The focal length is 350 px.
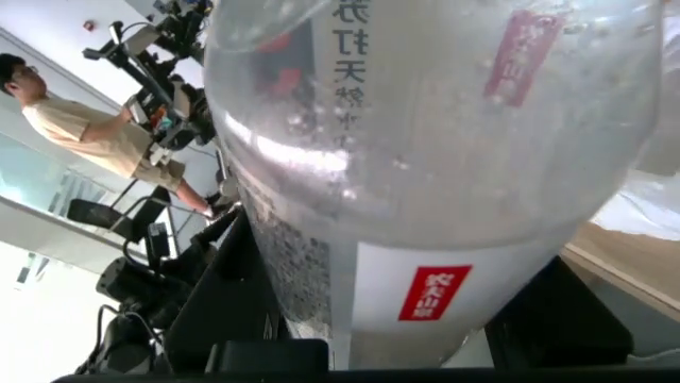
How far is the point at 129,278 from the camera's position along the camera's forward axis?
507 millimetres

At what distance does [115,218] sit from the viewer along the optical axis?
85.62 inches

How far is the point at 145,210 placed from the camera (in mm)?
2297

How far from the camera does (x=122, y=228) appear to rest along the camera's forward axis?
214.4cm
